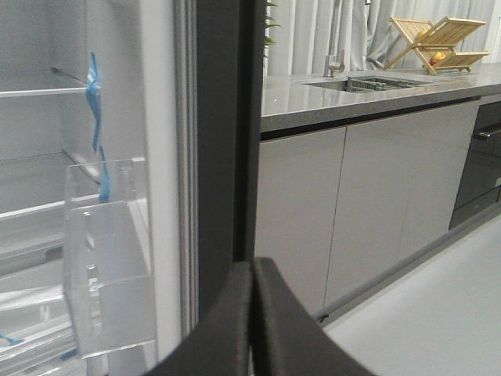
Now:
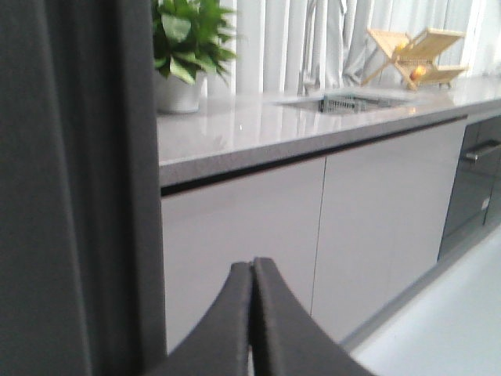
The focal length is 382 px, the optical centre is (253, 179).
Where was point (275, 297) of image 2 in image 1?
on the gripper
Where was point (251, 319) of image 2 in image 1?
on the gripper
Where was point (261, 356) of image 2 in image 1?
on the gripper
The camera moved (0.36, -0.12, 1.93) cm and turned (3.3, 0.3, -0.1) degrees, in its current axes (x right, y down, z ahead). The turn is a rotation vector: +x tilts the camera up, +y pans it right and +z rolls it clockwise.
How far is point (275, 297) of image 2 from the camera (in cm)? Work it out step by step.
Match in image 1: it moves with the camera, so can't triangulate
Depth ≈ 9.0 cm
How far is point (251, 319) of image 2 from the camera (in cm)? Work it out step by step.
Match in image 1: it moves with the camera, so can't triangulate
Depth ≈ 8.8 cm
